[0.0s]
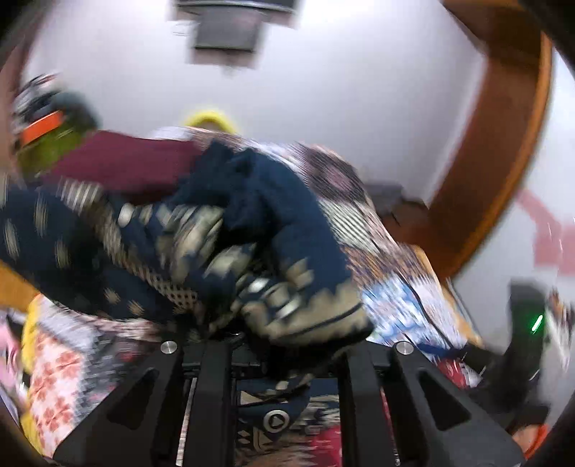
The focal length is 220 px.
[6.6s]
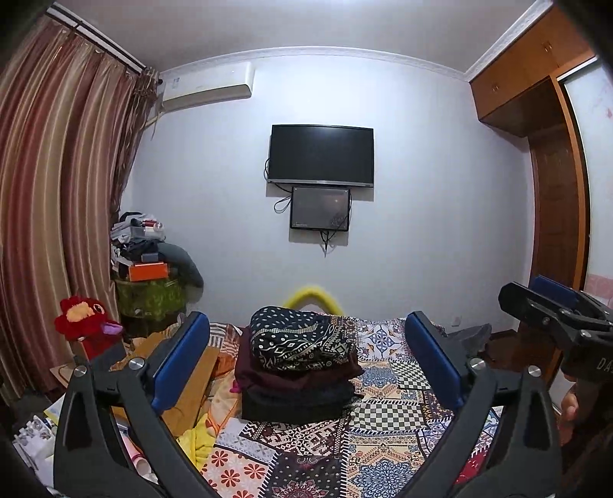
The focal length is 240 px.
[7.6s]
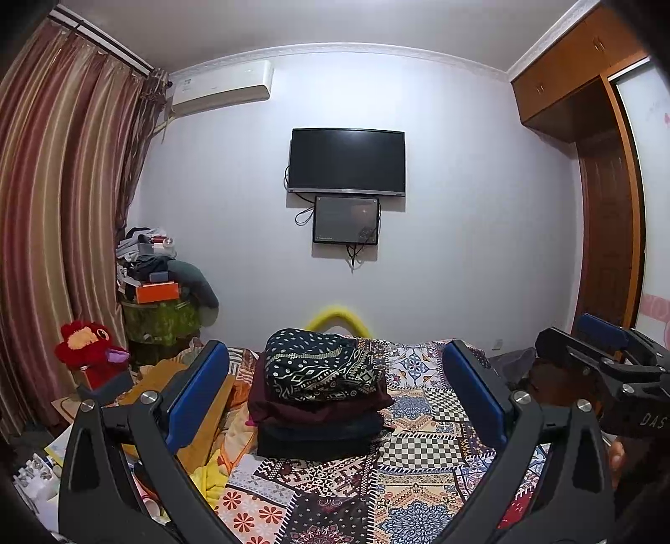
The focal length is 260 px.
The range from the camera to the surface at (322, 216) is 1.47 metres.
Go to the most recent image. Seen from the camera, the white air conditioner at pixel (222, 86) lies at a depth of 1.32 metres.
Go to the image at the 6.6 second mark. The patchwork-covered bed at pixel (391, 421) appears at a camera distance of 0.42 metres.
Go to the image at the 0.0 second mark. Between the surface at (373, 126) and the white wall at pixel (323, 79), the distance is 0.51 metres.
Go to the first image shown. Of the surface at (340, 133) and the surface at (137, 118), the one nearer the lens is the surface at (137, 118).
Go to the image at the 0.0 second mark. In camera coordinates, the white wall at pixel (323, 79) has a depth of 1.10 metres.
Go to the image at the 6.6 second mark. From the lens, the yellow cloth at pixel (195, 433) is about 0.34 metres away.
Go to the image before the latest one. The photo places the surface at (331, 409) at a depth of 0.43 metres.
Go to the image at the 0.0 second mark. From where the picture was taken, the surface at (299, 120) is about 1.27 metres away.
